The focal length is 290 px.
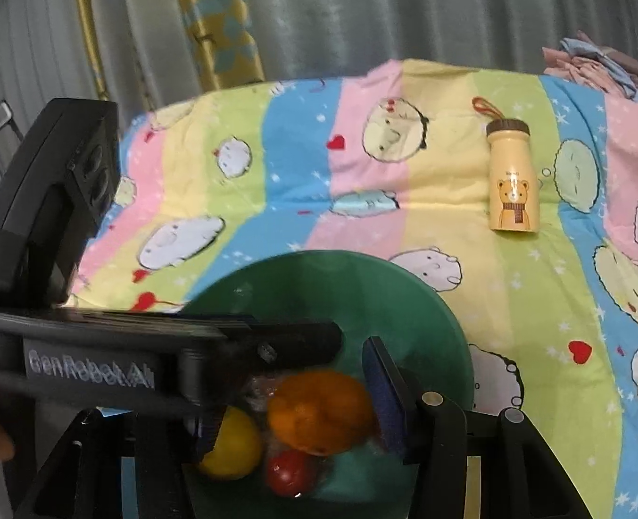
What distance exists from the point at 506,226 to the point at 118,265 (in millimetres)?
588

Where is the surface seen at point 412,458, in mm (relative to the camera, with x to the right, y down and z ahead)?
(26, 54, 63)

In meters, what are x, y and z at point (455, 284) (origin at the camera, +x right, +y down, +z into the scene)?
(0.137, 0.024, 0.270)

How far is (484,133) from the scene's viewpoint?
327mm

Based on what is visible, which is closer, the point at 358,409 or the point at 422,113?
the point at 358,409

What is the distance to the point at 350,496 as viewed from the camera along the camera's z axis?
0.141m

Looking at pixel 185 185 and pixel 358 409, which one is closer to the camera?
pixel 358 409

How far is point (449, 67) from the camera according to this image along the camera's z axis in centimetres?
32.2

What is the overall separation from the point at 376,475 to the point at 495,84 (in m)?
0.488

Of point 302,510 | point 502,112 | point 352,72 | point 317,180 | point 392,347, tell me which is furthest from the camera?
point 352,72

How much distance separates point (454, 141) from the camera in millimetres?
348

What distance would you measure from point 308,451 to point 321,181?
383 millimetres

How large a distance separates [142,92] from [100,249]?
0.726m

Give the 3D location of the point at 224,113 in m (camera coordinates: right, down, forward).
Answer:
(-0.168, -0.269, 0.464)

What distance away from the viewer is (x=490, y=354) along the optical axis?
0.202 m

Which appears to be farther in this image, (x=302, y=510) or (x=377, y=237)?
(x=377, y=237)

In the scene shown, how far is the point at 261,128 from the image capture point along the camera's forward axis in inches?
17.40

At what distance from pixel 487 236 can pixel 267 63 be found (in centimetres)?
81.1

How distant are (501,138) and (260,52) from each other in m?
0.786

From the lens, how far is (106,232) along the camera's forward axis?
20.82 inches

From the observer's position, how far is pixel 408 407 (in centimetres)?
7.4

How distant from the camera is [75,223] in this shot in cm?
8.2

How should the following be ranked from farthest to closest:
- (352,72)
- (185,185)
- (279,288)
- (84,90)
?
(84,90) > (352,72) > (185,185) > (279,288)
